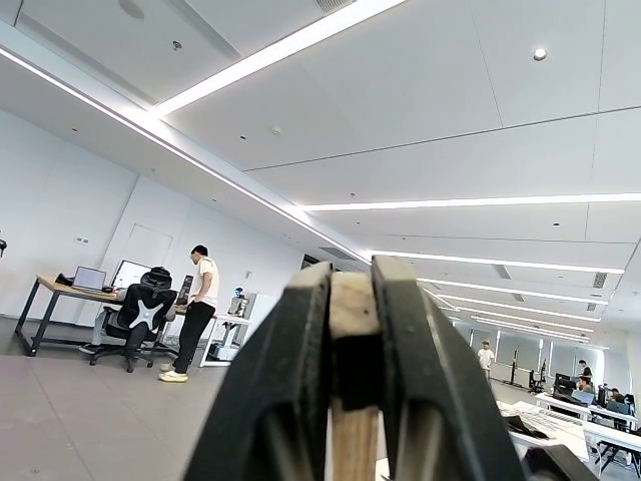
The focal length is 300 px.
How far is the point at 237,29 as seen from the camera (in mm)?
1872

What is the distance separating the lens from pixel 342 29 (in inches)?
64.44

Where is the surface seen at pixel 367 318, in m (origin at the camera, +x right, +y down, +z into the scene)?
(0.007, 0.015, 0.071)

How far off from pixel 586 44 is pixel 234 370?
217.4 cm

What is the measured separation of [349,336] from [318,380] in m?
0.012

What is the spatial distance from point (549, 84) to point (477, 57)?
45.3 centimetres

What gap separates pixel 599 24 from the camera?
1.377 metres

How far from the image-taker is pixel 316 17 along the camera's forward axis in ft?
5.547

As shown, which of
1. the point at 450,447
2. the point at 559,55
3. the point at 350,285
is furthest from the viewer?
the point at 559,55

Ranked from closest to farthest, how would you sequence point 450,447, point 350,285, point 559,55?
point 450,447 → point 350,285 → point 559,55

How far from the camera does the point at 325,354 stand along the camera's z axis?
0.222ft

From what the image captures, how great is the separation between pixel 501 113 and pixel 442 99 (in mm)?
398

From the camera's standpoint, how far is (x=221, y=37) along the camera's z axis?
196.1 centimetres

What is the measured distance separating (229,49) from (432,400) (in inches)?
101.34

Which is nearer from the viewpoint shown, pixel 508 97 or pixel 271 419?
pixel 271 419

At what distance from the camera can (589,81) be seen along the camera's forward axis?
1.654 m

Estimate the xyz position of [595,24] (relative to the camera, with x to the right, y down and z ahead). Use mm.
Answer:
(1210, -1097, 1385)

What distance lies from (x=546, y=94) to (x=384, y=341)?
233.0 cm

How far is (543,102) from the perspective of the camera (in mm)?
1851

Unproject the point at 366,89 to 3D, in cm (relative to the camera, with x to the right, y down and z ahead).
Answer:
(18.1, -113.6, 207.3)

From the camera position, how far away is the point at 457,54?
1.702 m

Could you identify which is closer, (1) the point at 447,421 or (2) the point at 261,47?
(1) the point at 447,421

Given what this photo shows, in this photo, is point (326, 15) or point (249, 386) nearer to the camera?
point (249, 386)
